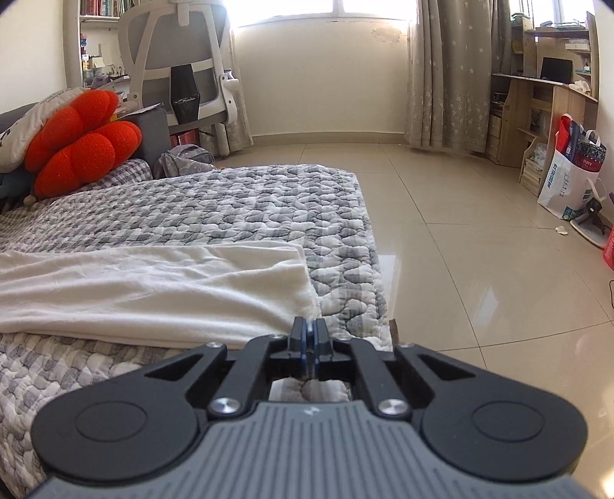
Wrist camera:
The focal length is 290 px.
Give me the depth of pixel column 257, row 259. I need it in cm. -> about 21.4 cm
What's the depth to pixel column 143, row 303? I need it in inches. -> about 7.0 in
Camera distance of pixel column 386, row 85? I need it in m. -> about 1.866 m
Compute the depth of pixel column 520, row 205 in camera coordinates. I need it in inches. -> about 47.0 in
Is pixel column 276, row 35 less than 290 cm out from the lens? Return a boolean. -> true
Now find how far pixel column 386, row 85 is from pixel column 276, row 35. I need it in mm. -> about 946 mm
